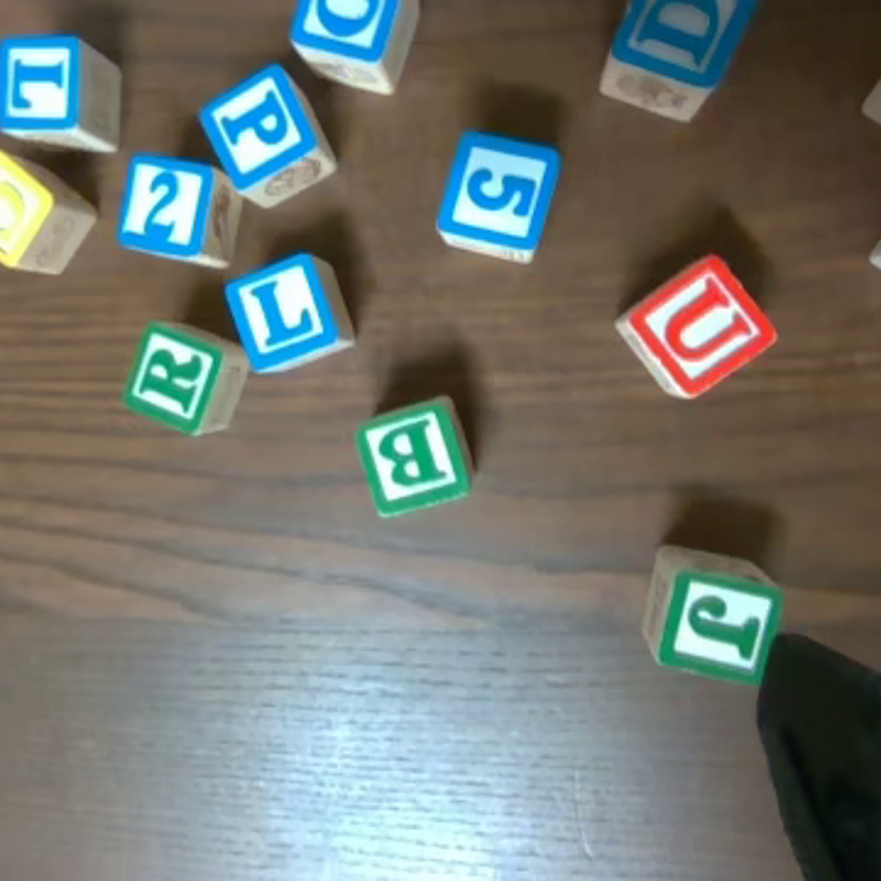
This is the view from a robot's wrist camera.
From the wrist camera view, how far is the wooden block at (x=715, y=600) from the fingertips?
Straight-line range from the fingertips to the wooden block at (x=715, y=600): 17.6 cm.
How far away from the fingertips is the yellow-topped cube at (x=25, y=216)?
Measured from the fingertips, the yellow-topped cube at (x=25, y=216) is 22.8 cm away.
